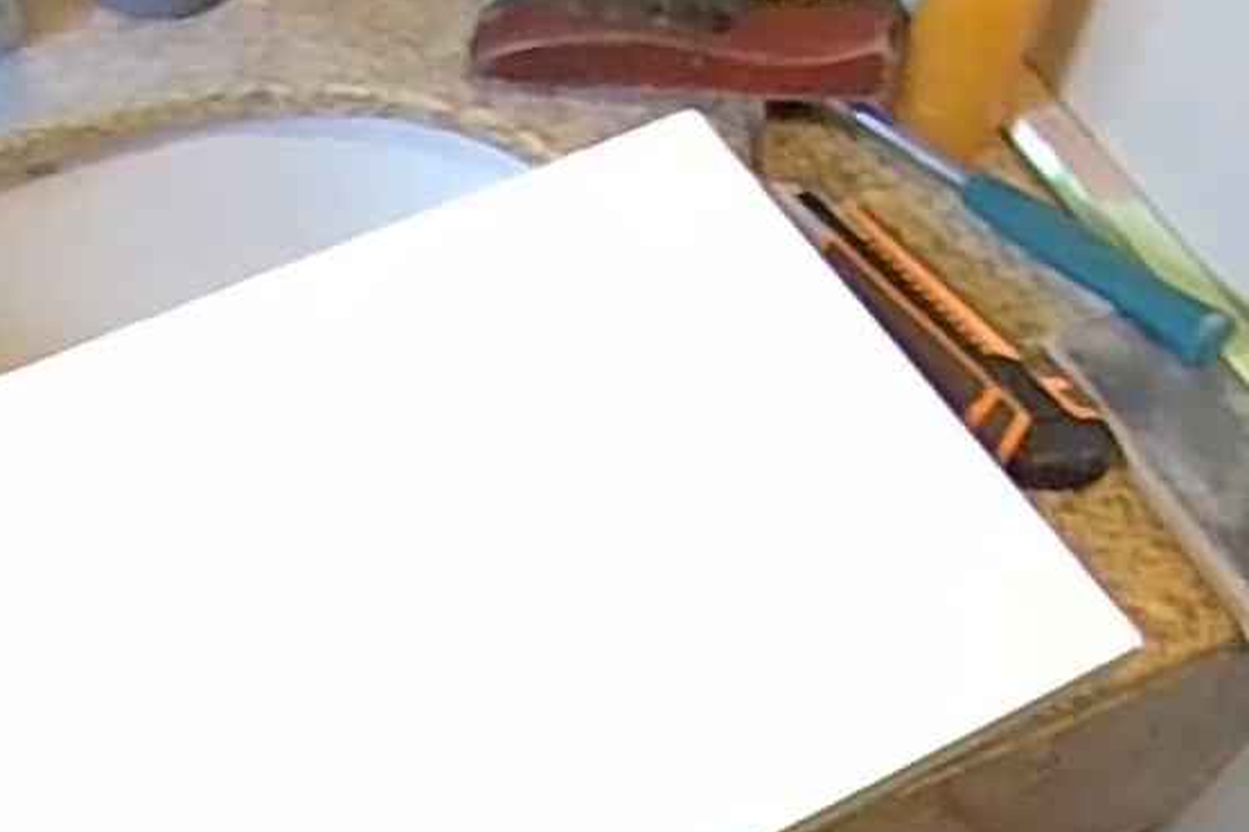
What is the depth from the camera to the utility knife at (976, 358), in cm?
65.8
